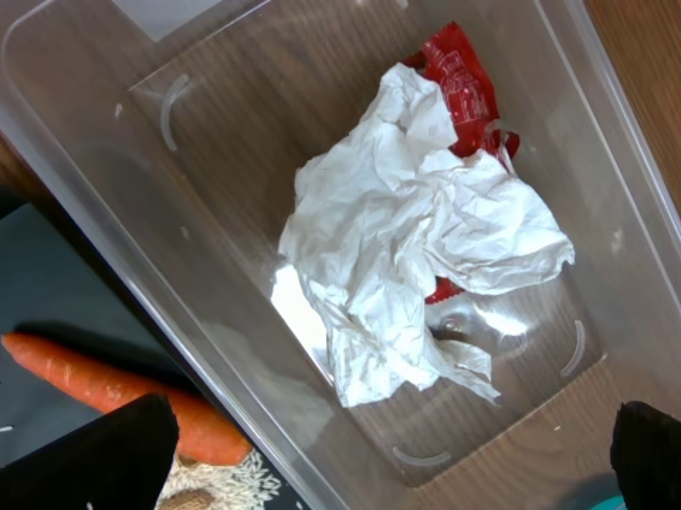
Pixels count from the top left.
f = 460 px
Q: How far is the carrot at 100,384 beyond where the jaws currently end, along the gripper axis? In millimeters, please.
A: 105
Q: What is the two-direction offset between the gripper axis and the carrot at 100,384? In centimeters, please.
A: left by 14.8, down by 8.6
